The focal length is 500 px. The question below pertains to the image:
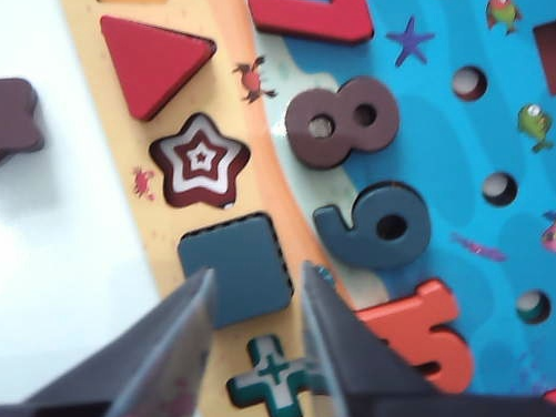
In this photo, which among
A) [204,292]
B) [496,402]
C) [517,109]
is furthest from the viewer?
[517,109]

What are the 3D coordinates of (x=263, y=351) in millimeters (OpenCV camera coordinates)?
(-5, 54, 195)

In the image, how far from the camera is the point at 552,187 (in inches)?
7.02

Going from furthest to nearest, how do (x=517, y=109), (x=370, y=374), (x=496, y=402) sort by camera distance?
(x=517, y=109) > (x=370, y=374) > (x=496, y=402)

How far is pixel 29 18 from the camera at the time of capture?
178 mm

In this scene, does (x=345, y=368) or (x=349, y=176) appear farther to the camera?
(x=349, y=176)

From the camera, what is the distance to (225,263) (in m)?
0.18

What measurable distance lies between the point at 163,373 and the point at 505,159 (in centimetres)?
14.5

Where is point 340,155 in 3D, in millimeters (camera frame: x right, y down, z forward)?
(21, -18, 172)

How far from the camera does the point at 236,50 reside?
17.5 cm

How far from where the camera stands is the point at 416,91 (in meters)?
0.17

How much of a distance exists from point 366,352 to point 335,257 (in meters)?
0.10

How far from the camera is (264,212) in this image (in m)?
0.18

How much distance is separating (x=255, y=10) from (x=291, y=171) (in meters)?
0.06

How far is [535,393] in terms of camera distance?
0.628 feet

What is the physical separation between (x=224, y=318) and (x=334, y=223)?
5.1cm

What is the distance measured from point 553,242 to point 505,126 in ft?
0.15

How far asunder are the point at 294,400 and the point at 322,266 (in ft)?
0.18

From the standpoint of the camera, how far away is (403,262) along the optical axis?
17.6cm

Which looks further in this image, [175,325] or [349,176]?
[349,176]

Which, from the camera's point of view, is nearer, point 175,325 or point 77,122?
point 175,325

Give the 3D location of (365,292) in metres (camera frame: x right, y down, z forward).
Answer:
(0.032, 0.031, 0.187)

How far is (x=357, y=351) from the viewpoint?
81 mm
